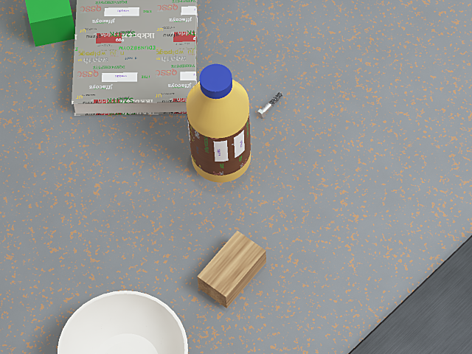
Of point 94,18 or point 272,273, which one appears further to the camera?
point 94,18

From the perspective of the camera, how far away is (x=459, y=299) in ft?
4.998

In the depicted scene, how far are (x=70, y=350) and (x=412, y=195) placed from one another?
368mm

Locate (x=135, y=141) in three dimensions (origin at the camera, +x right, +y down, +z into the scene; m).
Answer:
(-0.101, -0.036, 1.627)

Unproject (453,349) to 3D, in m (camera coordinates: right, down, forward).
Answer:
(0.202, 0.159, 1.499)

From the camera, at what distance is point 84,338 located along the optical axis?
151.0 centimetres

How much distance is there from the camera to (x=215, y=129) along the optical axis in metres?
1.511

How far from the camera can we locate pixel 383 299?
1.538m

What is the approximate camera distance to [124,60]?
1.644 metres

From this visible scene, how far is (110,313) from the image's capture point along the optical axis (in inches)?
59.73

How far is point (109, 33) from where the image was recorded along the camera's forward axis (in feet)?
5.447

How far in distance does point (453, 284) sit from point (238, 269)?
204 mm

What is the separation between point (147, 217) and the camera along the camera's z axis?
1.586 meters

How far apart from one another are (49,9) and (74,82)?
84 mm

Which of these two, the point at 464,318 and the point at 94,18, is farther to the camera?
the point at 94,18

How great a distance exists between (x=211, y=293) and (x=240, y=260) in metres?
0.043

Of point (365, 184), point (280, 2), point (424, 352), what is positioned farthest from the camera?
point (280, 2)

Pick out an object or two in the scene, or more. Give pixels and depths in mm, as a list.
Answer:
- bolt (268,105): 1634 mm
